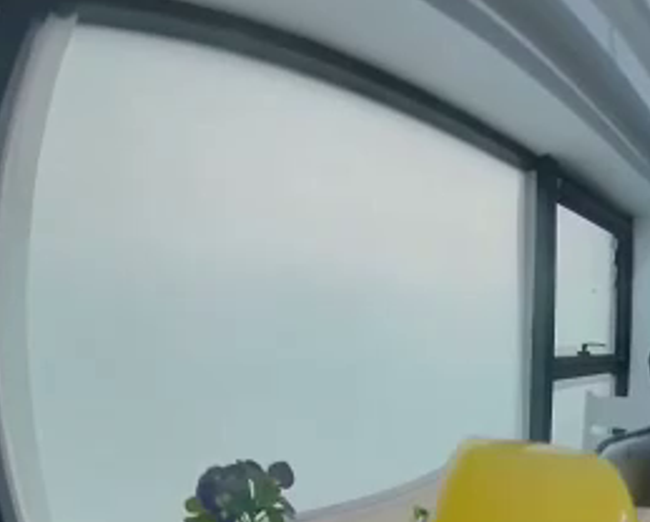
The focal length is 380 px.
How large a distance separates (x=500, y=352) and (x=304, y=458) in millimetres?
827

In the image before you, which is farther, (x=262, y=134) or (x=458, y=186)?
(x=458, y=186)

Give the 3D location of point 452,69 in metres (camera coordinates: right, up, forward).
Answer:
(0.316, 0.564, 1.066)

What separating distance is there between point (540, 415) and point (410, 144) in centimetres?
112.0

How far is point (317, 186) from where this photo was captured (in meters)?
1.078

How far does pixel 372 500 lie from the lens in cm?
56.0

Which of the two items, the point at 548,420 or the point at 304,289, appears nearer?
the point at 304,289

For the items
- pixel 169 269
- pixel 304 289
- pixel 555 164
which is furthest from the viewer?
pixel 555 164

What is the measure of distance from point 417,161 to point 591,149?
705 millimetres

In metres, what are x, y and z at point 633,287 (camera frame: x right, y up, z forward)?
(1.691, -0.031, 1.690)

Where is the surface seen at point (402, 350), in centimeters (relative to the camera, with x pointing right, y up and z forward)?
(22.3, -26.0, 111.4)

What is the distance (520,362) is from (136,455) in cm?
131.3

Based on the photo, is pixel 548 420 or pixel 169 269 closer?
pixel 169 269

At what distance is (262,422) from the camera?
0.908 metres

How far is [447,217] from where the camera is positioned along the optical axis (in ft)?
4.158

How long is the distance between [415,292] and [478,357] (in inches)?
14.08

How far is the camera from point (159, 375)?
0.841 meters

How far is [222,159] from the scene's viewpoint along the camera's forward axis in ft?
3.216

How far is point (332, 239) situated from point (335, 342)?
273 millimetres

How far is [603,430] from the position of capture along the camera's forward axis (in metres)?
0.851

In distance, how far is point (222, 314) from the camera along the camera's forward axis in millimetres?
922

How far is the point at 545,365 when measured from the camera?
4.170ft

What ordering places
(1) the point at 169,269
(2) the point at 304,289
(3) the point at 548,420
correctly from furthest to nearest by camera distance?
(3) the point at 548,420 > (2) the point at 304,289 > (1) the point at 169,269
